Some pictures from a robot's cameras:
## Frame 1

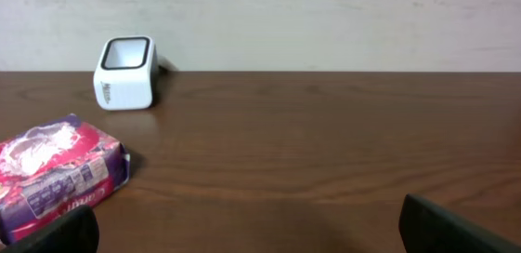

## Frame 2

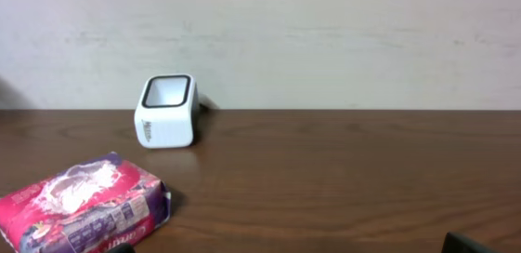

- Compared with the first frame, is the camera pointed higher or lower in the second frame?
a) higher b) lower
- a) higher
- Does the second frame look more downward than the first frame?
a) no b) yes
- a) no
